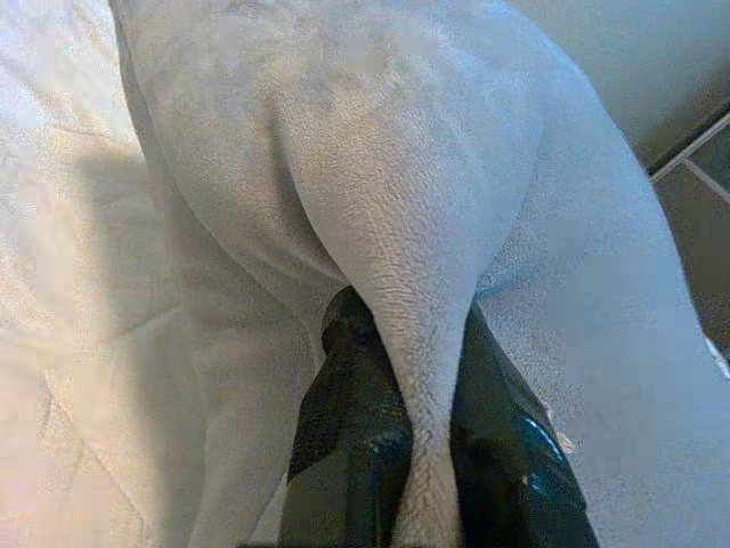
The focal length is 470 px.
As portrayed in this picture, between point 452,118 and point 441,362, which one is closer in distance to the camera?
point 441,362

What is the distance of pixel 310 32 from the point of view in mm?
118

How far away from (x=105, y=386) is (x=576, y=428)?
0.23 m

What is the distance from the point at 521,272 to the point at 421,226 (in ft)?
0.16

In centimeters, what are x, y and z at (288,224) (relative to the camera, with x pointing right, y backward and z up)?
(-1.6, -9.0, 1.0)

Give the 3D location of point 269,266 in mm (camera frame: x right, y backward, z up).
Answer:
(-22, -103, 2)

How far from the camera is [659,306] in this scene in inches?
4.81

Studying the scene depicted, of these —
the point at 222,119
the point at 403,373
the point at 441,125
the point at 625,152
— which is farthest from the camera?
the point at 625,152

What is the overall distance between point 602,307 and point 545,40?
0.09m

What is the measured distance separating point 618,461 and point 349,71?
99mm

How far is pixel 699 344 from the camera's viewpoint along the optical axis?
12.2cm

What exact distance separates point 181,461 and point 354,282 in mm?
204

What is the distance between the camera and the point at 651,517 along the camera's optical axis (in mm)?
94

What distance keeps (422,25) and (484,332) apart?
8.8 centimetres

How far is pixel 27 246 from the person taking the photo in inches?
10.40

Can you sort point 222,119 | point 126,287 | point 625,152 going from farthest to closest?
point 126,287 → point 625,152 → point 222,119

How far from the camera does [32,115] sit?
1.073 ft

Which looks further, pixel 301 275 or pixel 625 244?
pixel 625 244

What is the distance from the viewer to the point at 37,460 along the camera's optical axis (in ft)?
0.67

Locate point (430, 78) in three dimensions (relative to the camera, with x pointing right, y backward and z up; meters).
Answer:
(0.013, -0.099, 0.042)

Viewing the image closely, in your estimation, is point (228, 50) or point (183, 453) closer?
point (228, 50)

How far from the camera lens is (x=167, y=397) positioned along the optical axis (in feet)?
0.81

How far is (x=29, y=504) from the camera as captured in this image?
19.3 cm
